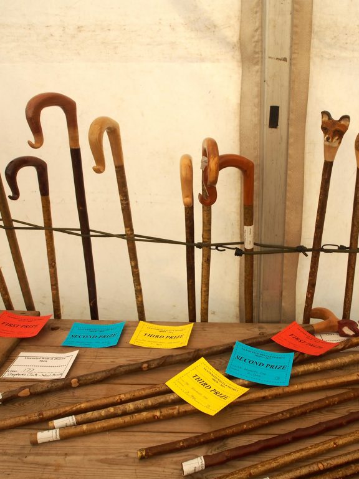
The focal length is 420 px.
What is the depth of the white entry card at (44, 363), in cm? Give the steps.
Opposite edges: (1, 377), (78, 350)
True span ≈ 27.3 cm
Span in the image = √((78 − 1)² + (377 − 350)²) = 82 px
Depth = focal length × true span / span in the image = 420 × 27.3 / 82 = 139.8 cm
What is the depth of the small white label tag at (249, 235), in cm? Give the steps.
Opposite edges: (248, 225), (249, 249)
True span ≈ 8.9 cm
Span in the image = √((249 − 248)² + (249 − 225)²) = 24 px
Depth = focal length × true span / span in the image = 420 × 8.9 / 24 = 155.8 cm
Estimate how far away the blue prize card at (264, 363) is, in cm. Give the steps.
Opposite edges: (229, 359), (291, 372)
True span ≈ 20.4 cm
Span in the image = √((291 − 229)² + (372 − 359)²) = 63 px
Depth = focal length × true span / span in the image = 420 × 20.4 / 63 = 136.0 cm
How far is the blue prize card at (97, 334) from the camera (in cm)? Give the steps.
Opposite edges: (66, 336), (121, 335)
True span ≈ 20.3 cm
Span in the image = √((121 − 66)² + (336 − 335)²) = 55 px
Depth = focal length × true span / span in the image = 420 × 20.3 / 55 = 155.0 cm
